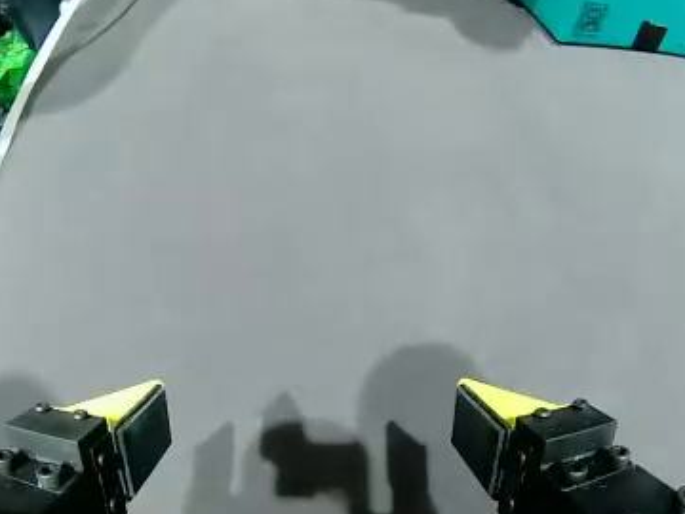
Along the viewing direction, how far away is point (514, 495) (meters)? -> around 0.074 meters
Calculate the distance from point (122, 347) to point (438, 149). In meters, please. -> around 0.261 meters
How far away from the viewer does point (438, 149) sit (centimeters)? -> around 28.8 centimeters
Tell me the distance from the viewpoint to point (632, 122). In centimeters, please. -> around 30.3 centimeters
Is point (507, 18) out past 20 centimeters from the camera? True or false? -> true
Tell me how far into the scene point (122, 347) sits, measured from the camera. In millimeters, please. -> around 229 millimeters
